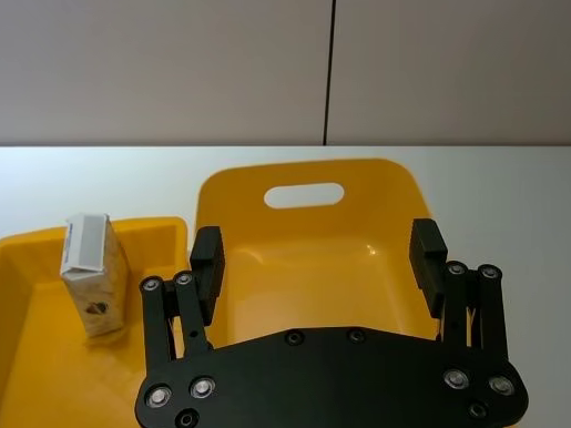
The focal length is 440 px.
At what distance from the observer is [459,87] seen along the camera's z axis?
53.1 cm

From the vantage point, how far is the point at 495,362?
0.112 metres

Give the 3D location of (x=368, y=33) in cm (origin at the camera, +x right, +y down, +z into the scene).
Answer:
(9.4, -20.5, 48.2)

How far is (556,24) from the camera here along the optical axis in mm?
453

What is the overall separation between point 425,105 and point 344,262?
0.237 metres

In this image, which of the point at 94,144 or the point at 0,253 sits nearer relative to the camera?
the point at 0,253

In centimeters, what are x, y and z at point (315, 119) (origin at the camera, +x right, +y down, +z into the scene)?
(4.1, -12.9, 58.6)

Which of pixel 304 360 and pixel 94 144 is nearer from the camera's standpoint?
pixel 304 360

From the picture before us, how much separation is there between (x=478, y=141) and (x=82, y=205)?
0.534 metres

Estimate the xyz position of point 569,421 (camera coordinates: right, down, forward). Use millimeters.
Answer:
(252, 185, 384)

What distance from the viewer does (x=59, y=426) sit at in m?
0.381

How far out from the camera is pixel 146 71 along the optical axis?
53.1 centimetres

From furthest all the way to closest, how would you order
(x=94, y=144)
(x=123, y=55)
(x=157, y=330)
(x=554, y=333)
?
(x=94, y=144), (x=123, y=55), (x=554, y=333), (x=157, y=330)

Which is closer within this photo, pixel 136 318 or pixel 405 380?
pixel 405 380

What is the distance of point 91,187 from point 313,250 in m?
0.297

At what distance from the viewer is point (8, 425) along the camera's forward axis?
382 millimetres

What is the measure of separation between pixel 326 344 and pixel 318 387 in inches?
0.53

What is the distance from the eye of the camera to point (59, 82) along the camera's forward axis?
54.6 centimetres

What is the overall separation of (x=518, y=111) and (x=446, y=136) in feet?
0.316

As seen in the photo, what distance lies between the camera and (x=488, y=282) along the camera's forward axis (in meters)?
0.152

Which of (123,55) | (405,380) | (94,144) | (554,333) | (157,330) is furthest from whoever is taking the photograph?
(94,144)

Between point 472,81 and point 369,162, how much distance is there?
0.206 metres

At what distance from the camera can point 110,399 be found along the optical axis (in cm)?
39.4
